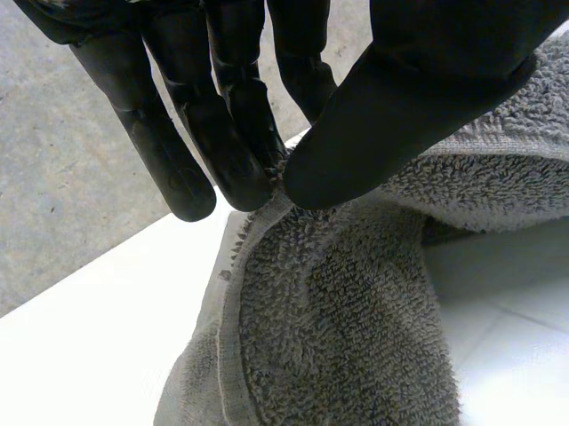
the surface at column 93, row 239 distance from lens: 22 inches
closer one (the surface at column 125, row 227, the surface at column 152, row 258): the surface at column 152, row 258
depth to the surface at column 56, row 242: 21 inches
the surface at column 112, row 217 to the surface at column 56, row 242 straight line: 3 inches
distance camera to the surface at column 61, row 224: 21 inches
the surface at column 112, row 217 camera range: 23 inches
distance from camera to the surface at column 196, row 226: 21 inches
